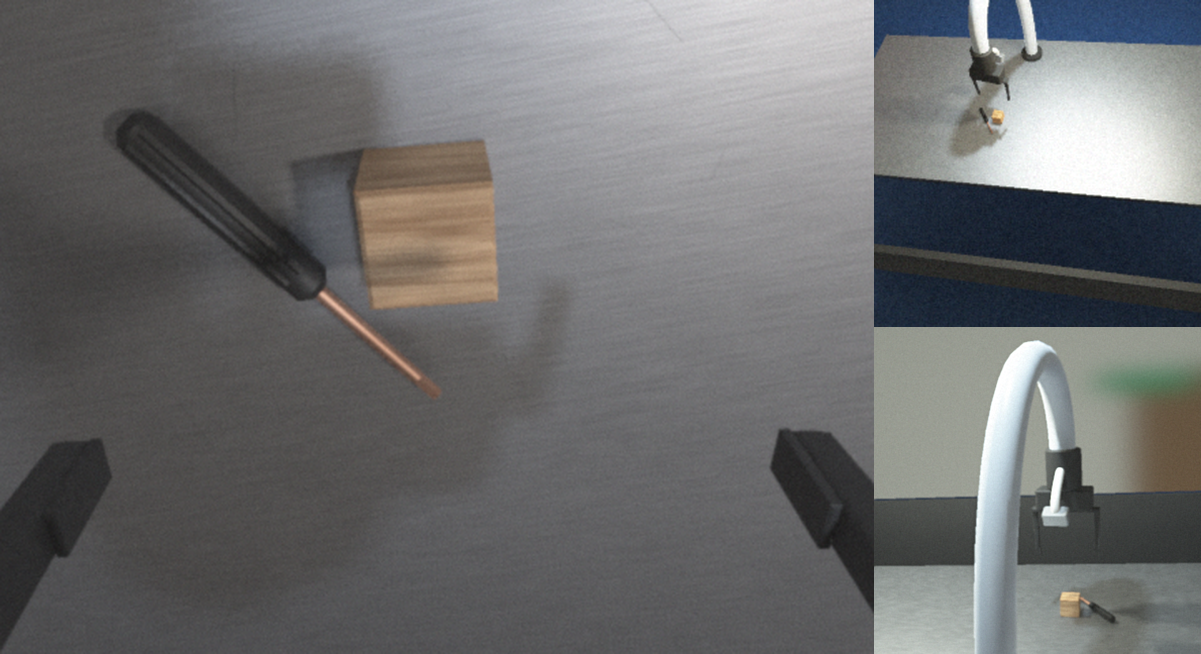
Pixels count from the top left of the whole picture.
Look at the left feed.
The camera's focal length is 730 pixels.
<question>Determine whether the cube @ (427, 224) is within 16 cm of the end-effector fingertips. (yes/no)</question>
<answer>Yes</answer>
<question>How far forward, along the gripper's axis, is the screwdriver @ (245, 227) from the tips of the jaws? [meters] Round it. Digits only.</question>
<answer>0.11</answer>
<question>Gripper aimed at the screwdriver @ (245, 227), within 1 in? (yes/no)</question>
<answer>No</answer>
